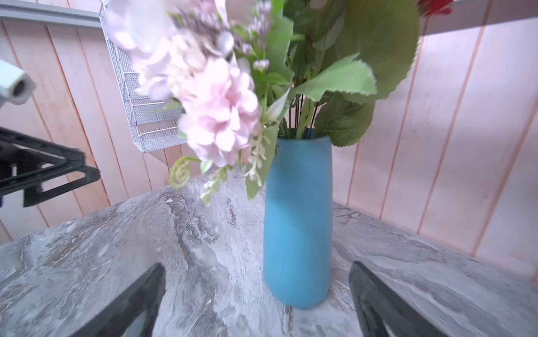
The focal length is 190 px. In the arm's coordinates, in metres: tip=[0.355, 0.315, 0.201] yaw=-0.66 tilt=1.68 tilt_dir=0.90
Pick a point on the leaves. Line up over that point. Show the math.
Leaves: pixel (343, 79)
Spot straight below the gripper: below the picture
Offset right in the picture ~ 0.060 m
Offset up in the picture ~ 0.052 m
Picture right, in the arm's axes = (cos(yaw), sin(yaw)) = (cos(-0.66), sin(-0.66)) = (0.790, -0.613)
Picture up, in the arm's axes = (-sin(yaw), cos(yaw)) = (0.613, 0.790)
Move = offset right * picture right + offset up * picture up = 0.060 * (0.790, -0.613) + 0.052 * (0.613, 0.790) = (0.079, 0.004) m
Goal = tip + move = (0.355, 0.315) + (0.079, 0.004) = (0.434, 0.319) m
Length of the move = sqrt(0.079**2 + 0.004**2) = 0.079 m
Already lined up (within 0.02 m)? 0.079 >= 0.02, so no
